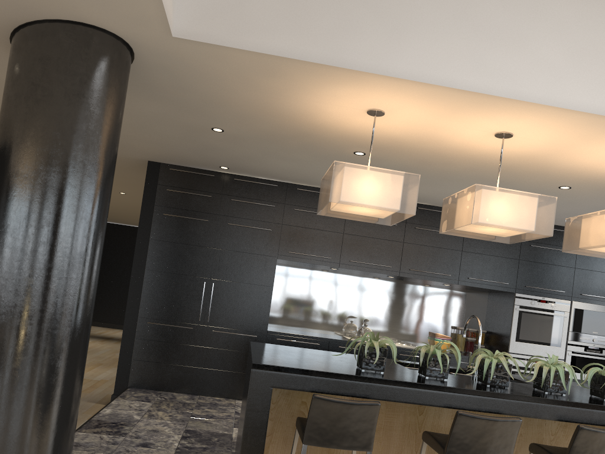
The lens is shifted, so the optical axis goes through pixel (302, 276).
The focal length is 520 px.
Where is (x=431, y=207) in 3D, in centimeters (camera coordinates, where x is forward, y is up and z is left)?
(613, 81, -152)

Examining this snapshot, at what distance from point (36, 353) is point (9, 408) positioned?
312 mm

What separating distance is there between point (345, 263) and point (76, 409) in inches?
143

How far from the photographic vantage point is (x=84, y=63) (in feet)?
9.13

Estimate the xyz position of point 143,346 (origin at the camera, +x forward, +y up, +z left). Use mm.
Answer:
(5731, -765, 1743)

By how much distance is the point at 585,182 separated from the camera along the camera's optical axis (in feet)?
14.5

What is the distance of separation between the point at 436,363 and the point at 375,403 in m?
0.63

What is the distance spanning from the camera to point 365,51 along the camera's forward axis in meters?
2.90

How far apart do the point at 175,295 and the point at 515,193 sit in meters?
3.79

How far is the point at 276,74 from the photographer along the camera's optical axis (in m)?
3.09

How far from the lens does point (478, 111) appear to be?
323 cm

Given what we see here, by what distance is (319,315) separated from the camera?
21.8 ft

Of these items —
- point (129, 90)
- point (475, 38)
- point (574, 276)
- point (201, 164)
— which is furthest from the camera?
point (574, 276)

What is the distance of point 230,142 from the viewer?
465 cm

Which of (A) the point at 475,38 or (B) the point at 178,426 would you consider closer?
(A) the point at 475,38

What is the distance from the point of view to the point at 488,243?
619cm

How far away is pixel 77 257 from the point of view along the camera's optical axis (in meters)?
2.80

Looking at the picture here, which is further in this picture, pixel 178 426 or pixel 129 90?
pixel 178 426

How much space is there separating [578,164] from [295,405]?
9.18 ft

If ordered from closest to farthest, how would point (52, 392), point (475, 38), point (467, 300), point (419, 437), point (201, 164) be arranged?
point (52, 392) < point (475, 38) < point (419, 437) < point (201, 164) < point (467, 300)

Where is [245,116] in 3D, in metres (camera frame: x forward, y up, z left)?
(3.91, 1.20, 0.43)

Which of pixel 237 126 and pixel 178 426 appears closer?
pixel 237 126

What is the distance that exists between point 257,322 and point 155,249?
54.5 inches
